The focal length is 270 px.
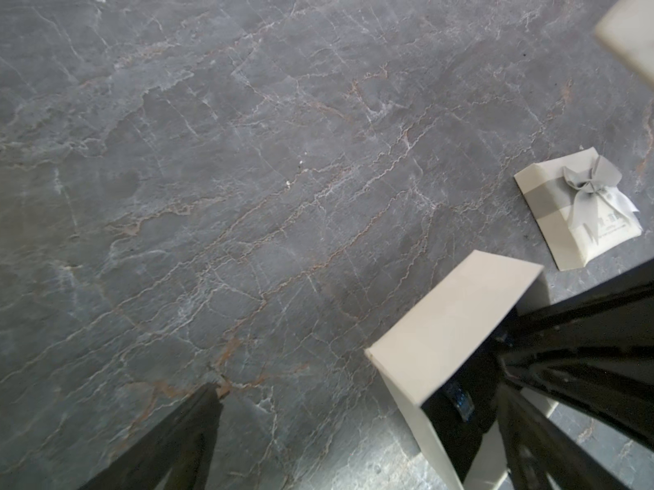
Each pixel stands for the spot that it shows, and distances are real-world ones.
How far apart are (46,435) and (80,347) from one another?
0.03 meters

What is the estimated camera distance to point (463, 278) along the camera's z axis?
0.378ft

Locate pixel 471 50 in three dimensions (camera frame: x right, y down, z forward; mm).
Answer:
(126, -158, 224)

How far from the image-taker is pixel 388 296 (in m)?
0.15

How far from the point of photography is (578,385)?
0.303ft

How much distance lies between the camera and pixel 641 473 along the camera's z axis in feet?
0.50

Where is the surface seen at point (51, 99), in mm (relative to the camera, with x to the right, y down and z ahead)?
(-133, -67, 149)

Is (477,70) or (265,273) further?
(477,70)

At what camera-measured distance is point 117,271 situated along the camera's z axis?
0.441 feet

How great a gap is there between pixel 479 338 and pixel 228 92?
0.580ft

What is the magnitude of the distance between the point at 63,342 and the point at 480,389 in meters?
0.17

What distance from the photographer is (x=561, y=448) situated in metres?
0.06

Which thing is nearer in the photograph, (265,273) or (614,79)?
(265,273)

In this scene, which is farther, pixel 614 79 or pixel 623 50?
pixel 614 79

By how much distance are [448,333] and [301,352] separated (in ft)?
0.24

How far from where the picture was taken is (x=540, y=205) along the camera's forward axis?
18.3 centimetres

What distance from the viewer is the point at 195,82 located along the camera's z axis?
16.6 centimetres
